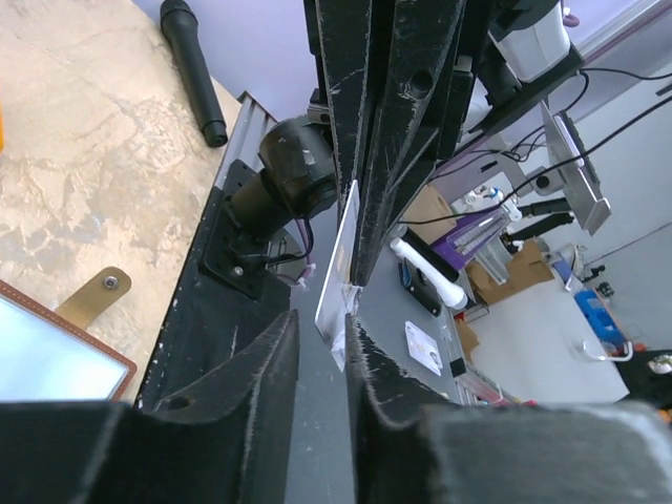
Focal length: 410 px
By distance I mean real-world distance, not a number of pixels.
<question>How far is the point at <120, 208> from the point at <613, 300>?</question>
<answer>303.3 centimeters</answer>
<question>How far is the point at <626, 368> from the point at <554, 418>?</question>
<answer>294.0 centimeters</answer>
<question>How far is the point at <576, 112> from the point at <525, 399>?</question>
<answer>219.4 centimeters</answer>
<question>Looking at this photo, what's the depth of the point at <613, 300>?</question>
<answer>264.0 centimeters</answer>
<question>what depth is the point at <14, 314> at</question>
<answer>22.1 centimeters</answer>
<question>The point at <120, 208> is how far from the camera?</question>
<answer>34.7 centimeters</answer>
